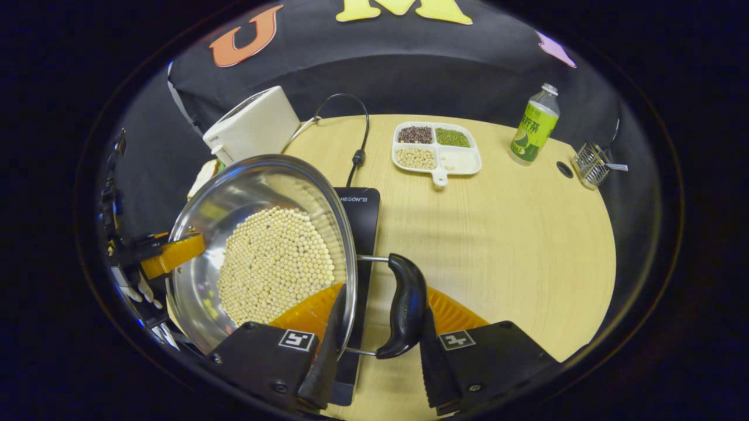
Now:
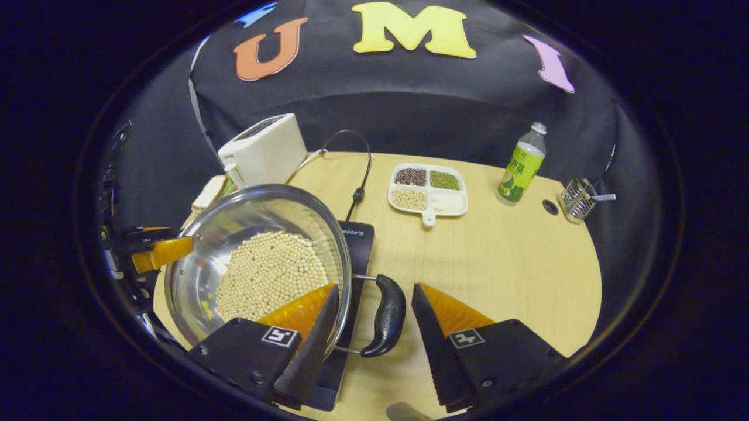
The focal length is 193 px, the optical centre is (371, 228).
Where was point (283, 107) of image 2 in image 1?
[268, 83]
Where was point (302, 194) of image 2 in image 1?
[295, 163]
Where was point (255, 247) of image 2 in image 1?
[250, 229]
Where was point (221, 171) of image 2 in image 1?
[210, 155]
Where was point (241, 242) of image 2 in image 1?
[235, 226]
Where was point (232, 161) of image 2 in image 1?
[218, 143]
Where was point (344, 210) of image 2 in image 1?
[344, 174]
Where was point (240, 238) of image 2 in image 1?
[234, 222]
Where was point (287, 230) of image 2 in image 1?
[282, 204]
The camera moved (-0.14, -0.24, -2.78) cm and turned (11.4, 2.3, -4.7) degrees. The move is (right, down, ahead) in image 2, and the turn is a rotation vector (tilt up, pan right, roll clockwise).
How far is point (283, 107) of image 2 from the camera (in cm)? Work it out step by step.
Same point in image 1: (268, 83)
Lens distortion: too large to triangulate
Depth by eye: about 52.5 cm
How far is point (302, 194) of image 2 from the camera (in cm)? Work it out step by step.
Same point in image 1: (295, 163)
Lens distortion: too large to triangulate
Depth by eye: about 19.6 cm
